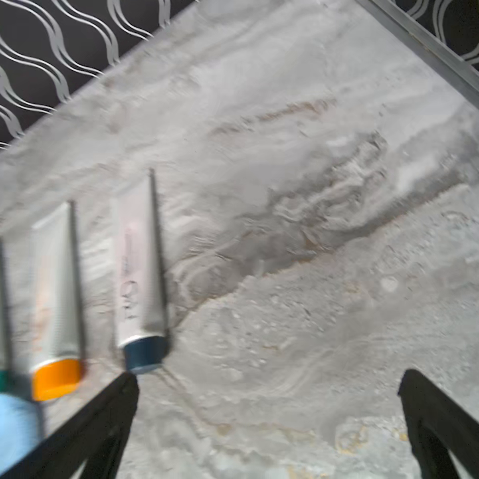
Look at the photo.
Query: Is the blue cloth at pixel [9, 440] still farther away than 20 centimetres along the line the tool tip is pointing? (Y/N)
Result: N
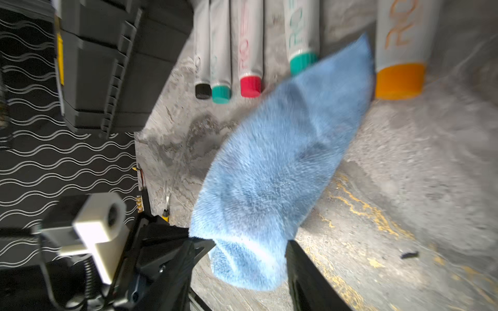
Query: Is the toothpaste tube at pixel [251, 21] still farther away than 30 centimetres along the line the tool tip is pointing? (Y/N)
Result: N
